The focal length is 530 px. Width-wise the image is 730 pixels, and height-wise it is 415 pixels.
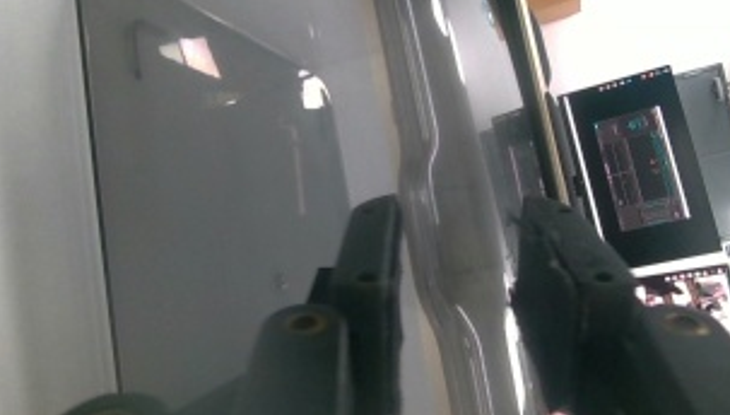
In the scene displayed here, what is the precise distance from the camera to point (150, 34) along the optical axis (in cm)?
18.9

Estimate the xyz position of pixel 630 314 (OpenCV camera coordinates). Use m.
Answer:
(0.036, 0.015, 0.069)

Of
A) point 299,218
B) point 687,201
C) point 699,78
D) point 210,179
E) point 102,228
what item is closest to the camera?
point 102,228

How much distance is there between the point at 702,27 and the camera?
3.561 m

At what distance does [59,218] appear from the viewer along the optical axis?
0.146m

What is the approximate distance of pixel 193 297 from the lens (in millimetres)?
180

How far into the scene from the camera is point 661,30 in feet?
11.963

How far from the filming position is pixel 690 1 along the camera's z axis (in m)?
3.578

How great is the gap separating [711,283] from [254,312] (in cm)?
166.3

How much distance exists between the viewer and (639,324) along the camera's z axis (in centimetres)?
6.6

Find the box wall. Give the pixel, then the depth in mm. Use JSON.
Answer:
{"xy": [218, 196], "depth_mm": 205}

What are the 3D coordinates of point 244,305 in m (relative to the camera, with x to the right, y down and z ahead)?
(-0.045, 0.037, 0.204)

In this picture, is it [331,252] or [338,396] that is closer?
[338,396]

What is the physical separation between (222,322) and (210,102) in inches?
3.37

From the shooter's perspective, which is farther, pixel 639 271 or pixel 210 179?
pixel 639 271

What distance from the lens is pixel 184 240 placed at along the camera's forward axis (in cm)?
18.3

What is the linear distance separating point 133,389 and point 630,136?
1725mm
